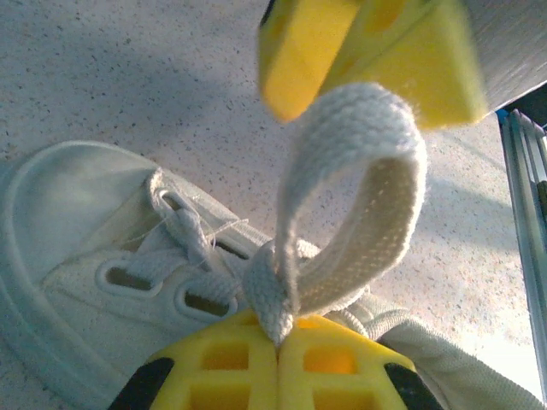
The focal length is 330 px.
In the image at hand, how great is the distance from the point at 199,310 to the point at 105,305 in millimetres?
34

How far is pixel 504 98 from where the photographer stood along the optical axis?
0.08 metres

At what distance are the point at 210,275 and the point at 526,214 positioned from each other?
0.44 metres

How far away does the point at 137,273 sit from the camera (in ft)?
0.40

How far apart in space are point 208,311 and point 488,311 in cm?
26.3

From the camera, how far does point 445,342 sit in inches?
5.28

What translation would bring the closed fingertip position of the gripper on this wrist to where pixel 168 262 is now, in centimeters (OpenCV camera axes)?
(-4.0, -1.3, 2.9)

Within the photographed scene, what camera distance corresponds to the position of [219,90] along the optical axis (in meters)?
0.28

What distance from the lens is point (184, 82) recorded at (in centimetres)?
26.9

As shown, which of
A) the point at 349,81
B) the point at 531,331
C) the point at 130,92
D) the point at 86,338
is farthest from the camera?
the point at 531,331

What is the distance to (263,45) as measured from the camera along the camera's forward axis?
12.0 centimetres

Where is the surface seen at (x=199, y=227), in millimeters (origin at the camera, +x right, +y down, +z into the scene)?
(-29, 9, 130)

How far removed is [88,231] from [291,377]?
0.333ft

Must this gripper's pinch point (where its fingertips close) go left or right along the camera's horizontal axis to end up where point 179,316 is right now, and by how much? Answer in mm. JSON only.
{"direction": "left", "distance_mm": 34}

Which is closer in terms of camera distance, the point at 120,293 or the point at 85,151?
the point at 120,293

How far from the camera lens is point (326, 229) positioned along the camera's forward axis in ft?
0.81

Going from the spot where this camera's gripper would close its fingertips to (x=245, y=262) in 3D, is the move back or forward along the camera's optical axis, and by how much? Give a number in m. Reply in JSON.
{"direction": "forward", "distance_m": 0.034}

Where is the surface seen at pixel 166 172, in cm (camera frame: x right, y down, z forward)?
(-5.2, -1.5, 16.1)

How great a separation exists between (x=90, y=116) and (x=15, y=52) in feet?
0.22

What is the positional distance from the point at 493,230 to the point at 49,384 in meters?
0.39

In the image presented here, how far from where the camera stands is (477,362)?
133mm

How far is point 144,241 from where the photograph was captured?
0.13m

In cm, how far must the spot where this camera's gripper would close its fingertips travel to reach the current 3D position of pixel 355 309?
3.7

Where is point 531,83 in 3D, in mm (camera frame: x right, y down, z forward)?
(67, -31, 85)

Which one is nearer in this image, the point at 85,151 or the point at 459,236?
the point at 85,151

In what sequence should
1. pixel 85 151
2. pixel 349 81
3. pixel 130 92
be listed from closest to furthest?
pixel 349 81
pixel 85 151
pixel 130 92

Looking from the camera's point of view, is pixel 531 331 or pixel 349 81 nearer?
pixel 349 81
